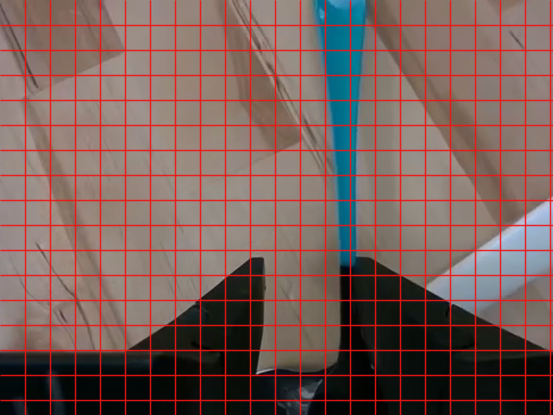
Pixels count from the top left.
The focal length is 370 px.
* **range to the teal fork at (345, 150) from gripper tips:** 3.9 cm
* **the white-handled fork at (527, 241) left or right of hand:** right
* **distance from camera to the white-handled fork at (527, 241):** 10.7 cm
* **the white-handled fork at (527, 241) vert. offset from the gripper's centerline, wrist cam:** 1.0 cm up
